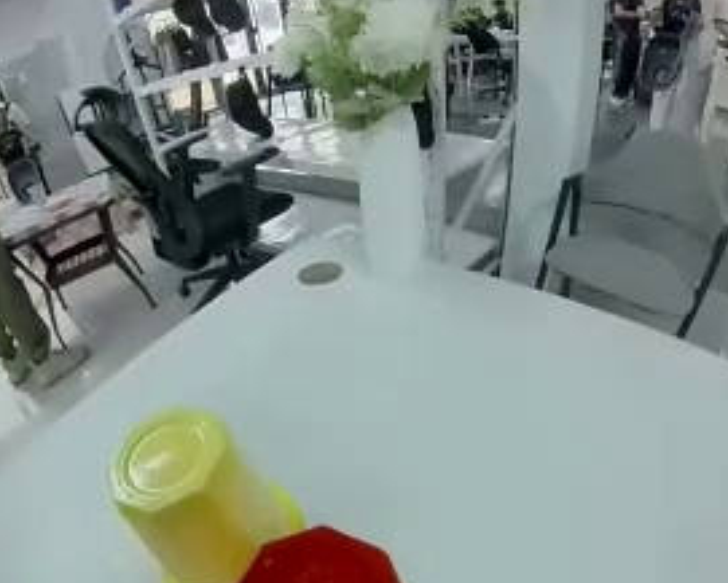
Q: how about point <463, 501>, is it farther than 43 centimetres from the camera
Answer yes or no.
A: no
Q: Which of point <498, 294> and point <463, 194> is the camera farther from? Answer in a sentence.
A: Out of point <498, 294> and point <463, 194>, the one further from the camera is point <463, 194>.
Q: Estimate the true distance between point <463, 501> and point <498, 294>. A rough figure will do. Answer in a sentence.
A: Measured in 3D, the distance from point <463, 501> to point <498, 294> is 26 centimetres.
